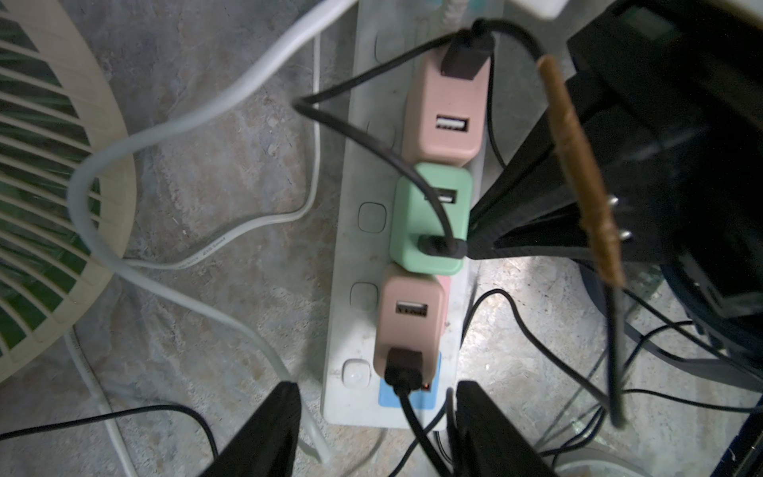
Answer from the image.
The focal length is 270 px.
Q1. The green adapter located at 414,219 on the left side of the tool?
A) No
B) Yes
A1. A) No

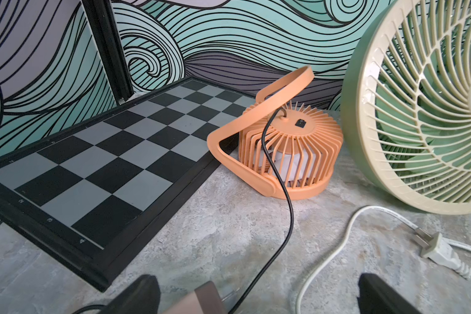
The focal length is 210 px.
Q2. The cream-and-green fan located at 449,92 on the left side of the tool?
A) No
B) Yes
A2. A) No

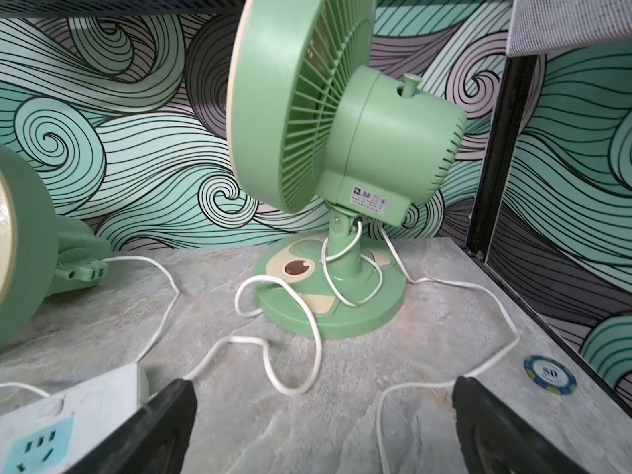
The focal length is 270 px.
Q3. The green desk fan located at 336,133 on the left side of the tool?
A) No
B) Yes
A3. A) No

